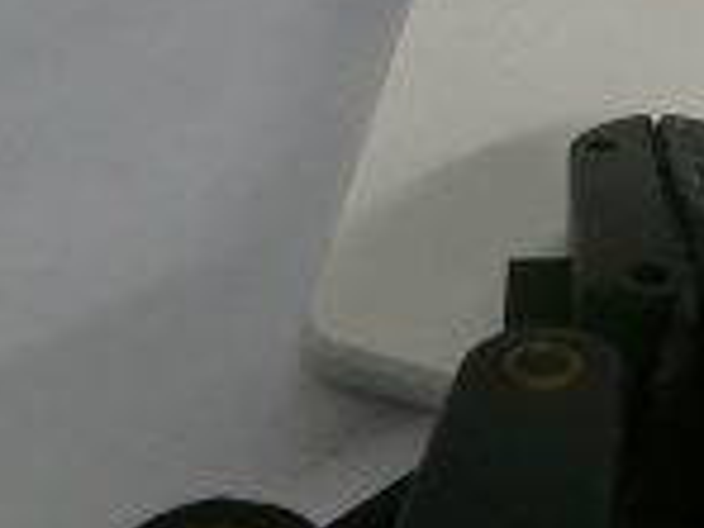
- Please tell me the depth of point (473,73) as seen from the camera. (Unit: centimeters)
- 11.4 centimetres
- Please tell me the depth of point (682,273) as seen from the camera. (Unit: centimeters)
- 7.6 centimetres
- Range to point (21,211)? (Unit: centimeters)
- 13.7 centimetres
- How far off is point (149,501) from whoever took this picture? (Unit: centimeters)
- 13.0 centimetres
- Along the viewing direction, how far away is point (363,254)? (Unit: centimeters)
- 11.0 centimetres
